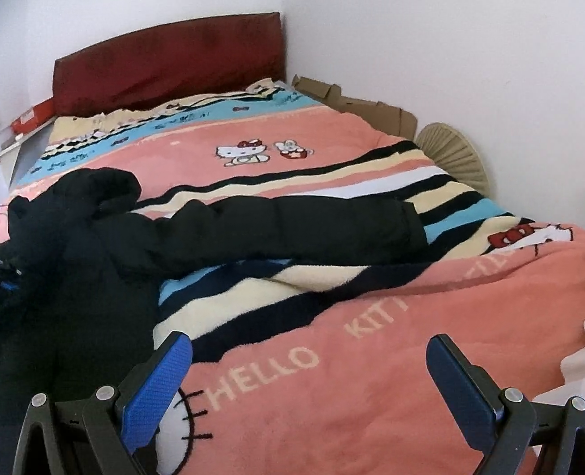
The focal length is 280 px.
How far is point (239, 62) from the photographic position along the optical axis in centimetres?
141.5

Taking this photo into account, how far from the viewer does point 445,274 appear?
0.262 metres

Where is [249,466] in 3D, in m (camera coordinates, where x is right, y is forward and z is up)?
(-0.035, 0.151, -0.168)

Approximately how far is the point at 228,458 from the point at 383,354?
0.164 metres

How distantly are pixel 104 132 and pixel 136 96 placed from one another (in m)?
0.337

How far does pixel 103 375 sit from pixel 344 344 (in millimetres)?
233

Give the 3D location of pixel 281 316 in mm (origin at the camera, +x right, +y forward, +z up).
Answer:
(-13, 284, -83)

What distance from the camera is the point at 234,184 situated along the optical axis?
0.581 metres

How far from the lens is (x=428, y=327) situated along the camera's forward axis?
237 millimetres

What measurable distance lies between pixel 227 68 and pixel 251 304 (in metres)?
1.604

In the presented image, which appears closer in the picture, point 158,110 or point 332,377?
point 332,377

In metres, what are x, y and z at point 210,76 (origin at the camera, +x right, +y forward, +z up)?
(-0.498, 1.396, 0.961)

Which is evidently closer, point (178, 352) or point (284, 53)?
point (178, 352)

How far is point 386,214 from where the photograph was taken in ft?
1.290

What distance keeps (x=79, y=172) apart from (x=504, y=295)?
2.618ft

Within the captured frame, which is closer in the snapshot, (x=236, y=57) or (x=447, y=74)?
(x=447, y=74)

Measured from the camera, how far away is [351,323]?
269 mm

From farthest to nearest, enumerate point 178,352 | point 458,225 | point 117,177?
1. point 117,177
2. point 458,225
3. point 178,352

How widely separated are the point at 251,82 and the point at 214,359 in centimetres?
167.1

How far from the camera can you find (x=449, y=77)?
1.752 ft

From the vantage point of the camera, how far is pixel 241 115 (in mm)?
1083

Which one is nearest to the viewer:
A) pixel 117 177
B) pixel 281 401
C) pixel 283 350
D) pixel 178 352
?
pixel 178 352

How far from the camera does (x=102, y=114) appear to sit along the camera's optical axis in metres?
1.195
